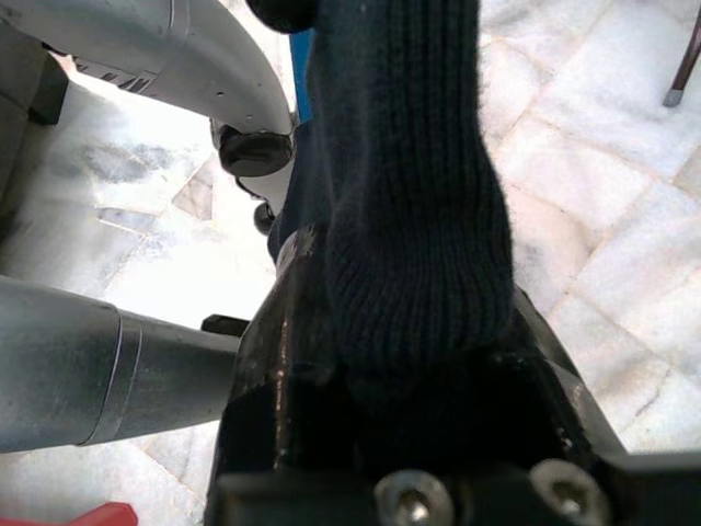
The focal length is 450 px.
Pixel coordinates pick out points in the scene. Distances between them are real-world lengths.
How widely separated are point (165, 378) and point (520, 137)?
2.542 ft

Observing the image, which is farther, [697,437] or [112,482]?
[112,482]

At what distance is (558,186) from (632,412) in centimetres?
39.4

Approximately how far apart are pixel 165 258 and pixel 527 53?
0.83 m

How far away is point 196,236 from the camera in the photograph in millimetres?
852

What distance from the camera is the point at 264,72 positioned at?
1.223 feet

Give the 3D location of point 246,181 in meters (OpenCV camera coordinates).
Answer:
(-0.113, -0.084, 0.483)

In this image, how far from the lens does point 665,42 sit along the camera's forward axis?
2.785ft

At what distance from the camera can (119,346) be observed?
26.6 cm

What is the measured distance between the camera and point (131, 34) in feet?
0.90

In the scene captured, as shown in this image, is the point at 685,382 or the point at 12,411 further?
the point at 685,382

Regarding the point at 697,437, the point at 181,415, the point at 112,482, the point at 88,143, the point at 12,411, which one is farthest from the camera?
the point at 88,143

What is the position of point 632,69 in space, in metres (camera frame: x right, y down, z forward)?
(0.542, -0.362, 0.843)

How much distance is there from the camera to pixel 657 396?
68.9cm

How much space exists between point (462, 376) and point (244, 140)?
0.39m

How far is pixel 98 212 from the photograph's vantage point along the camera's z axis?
2.941ft

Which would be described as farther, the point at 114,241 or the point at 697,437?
the point at 114,241

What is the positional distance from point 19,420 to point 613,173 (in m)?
0.89

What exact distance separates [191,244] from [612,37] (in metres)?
0.92

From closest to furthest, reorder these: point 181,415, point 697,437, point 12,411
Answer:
point 12,411 → point 181,415 → point 697,437

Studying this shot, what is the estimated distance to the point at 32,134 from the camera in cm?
97.1

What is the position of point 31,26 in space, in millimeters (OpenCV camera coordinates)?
(-180, -131, 249)

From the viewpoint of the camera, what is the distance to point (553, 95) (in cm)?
85.3
